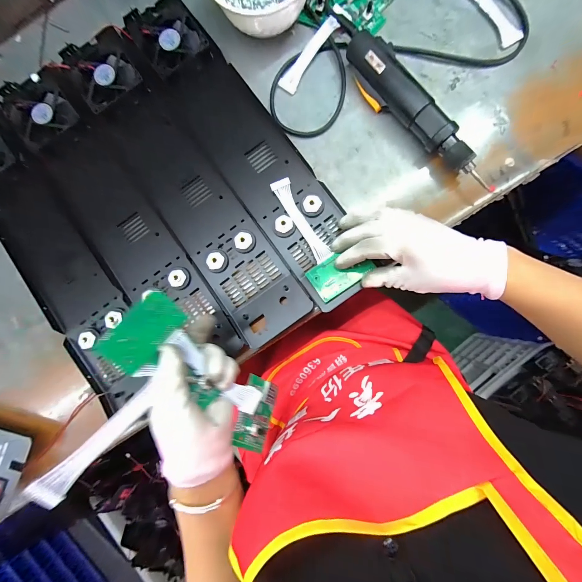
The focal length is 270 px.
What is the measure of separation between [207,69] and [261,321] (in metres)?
0.35

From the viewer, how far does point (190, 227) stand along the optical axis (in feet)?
1.19

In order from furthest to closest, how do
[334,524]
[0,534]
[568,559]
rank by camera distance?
1. [0,534]
2. [334,524]
3. [568,559]

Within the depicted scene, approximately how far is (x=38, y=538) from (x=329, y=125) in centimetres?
142.7

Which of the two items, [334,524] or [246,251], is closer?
[334,524]

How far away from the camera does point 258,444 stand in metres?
0.30

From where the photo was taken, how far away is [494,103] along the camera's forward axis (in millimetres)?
356

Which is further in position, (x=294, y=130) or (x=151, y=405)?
(x=294, y=130)

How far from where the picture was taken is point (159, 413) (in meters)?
0.25

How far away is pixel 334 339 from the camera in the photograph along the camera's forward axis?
0.47m

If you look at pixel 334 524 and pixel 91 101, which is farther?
pixel 91 101

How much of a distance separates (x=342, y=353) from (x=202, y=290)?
254mm

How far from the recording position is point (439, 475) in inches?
7.51

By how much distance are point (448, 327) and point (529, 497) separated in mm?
1022

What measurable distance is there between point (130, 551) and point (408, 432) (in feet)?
3.20

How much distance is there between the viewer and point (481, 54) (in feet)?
1.19

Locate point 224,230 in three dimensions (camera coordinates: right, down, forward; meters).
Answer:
(-0.088, -0.080, 0.362)

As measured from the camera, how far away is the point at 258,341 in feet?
1.12

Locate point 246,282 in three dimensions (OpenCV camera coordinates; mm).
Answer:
(-58, -11, 358)

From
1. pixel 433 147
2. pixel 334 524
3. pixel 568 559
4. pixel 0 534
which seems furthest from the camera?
pixel 0 534

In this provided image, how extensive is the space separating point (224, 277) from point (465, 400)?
287mm

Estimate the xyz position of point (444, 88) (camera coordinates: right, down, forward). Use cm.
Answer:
(20.2, -26.7, 36.2)

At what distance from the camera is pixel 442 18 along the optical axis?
1.212 feet
